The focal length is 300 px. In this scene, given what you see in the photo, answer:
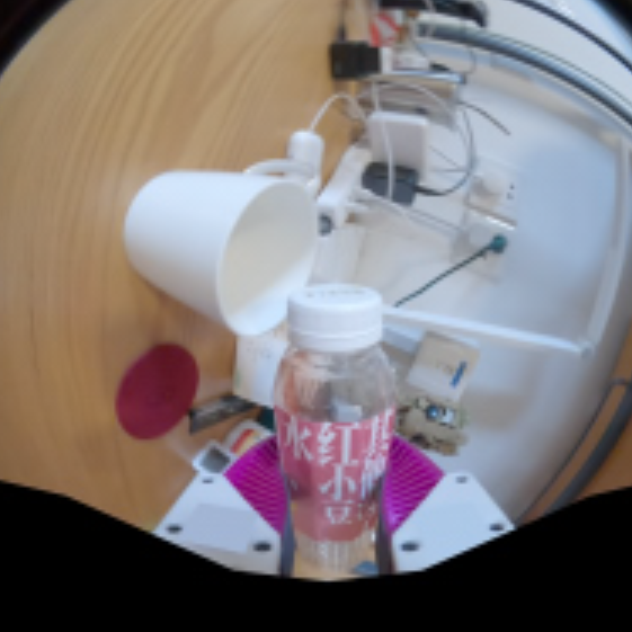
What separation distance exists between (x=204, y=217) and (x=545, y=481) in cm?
64.1

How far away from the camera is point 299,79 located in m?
0.199

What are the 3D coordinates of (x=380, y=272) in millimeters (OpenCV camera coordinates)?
(98, -67, 441)

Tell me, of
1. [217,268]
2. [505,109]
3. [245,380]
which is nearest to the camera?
[217,268]

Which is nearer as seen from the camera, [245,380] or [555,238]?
[245,380]

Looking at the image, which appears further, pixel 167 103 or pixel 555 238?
pixel 555 238

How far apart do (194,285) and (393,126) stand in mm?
296

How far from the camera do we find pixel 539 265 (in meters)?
0.336

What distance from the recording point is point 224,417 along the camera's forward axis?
29.7 centimetres

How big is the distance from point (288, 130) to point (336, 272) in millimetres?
195

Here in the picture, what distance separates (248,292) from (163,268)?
0.184 feet

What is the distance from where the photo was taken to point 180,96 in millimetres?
122

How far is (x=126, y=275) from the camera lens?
5.86 inches

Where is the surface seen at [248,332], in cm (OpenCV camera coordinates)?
(-3.1, 0.8, 13.5)

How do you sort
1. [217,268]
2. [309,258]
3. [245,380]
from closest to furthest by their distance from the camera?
[217,268]
[309,258]
[245,380]

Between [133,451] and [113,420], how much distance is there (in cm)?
4.3

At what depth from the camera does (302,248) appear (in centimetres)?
16.5

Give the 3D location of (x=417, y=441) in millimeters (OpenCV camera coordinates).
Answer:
(112, 140, 296)

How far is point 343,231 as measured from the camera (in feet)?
1.148

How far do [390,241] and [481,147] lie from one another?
216 millimetres

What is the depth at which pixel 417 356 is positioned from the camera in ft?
1.272

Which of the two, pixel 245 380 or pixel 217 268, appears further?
pixel 245 380

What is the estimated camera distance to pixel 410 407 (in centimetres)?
30.4
